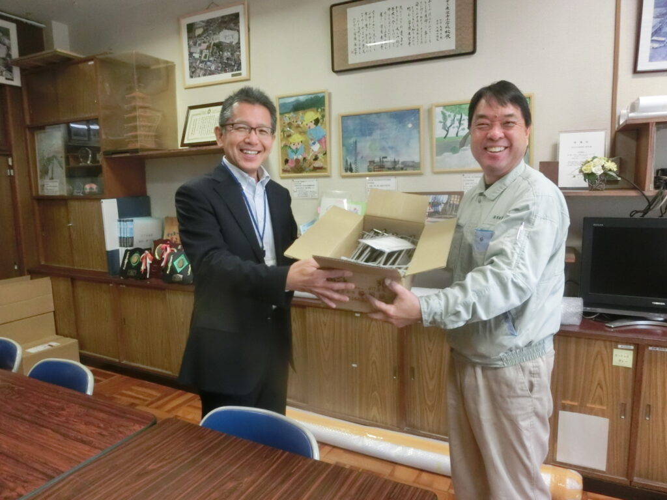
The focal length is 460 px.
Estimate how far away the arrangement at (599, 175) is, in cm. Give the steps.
Edge pixels: (579, 172), (618, 172)
True size: about 17.9 cm
Apparent size = 618 - 579 = 39 px
Distance from the camera = focal length * true size / apparent size = 460 * 17.9 / 39 = 211.1 cm
